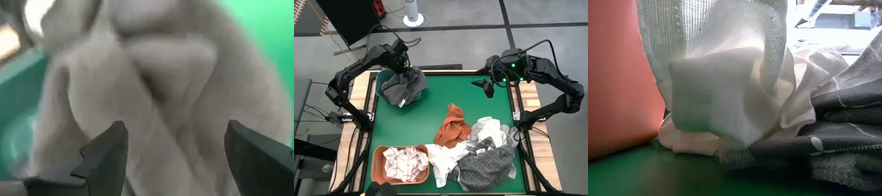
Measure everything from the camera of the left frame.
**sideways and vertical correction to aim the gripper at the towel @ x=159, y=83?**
0.007 meters left; 0.009 meters up

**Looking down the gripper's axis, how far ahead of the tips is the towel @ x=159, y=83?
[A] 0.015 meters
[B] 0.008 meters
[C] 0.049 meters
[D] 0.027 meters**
C

